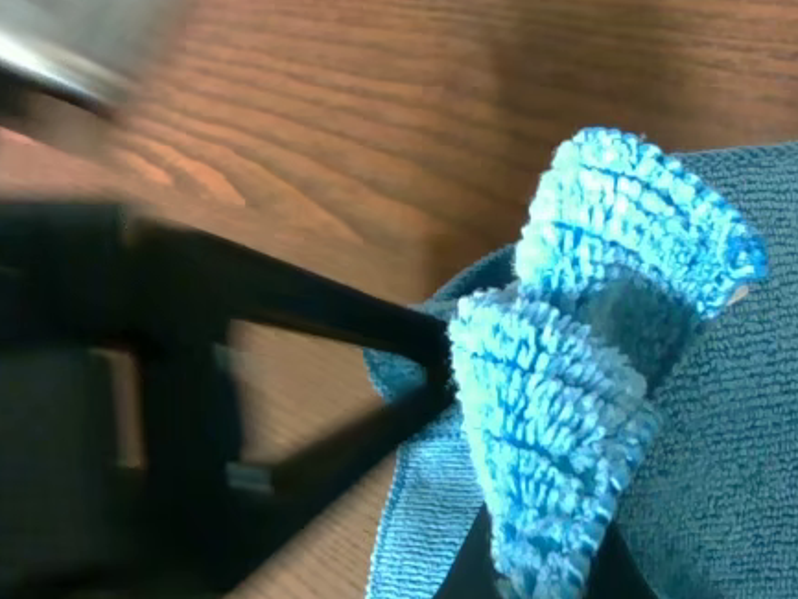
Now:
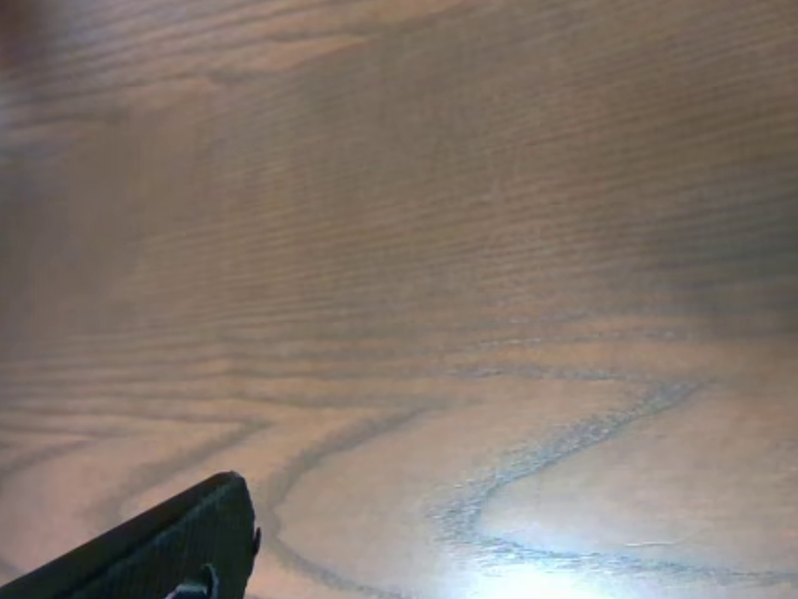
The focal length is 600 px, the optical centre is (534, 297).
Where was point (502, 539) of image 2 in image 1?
out of view
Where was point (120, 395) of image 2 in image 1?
out of view
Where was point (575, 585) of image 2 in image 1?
out of view
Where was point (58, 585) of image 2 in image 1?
on the gripper
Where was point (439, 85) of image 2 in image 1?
out of view
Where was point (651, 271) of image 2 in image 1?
out of view
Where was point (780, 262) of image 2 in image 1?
out of view
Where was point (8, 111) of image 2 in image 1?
[372, 158]
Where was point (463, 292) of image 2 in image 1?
out of view
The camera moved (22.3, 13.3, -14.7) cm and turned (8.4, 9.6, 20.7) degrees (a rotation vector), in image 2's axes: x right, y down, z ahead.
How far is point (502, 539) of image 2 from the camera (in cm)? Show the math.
Match in image 1: out of view, so can't triangulate
Estimated depth ≈ 22.3 cm
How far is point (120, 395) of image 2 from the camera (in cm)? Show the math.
Match in image 1: out of view, so can't triangulate
Estimated depth ≈ 30.3 cm
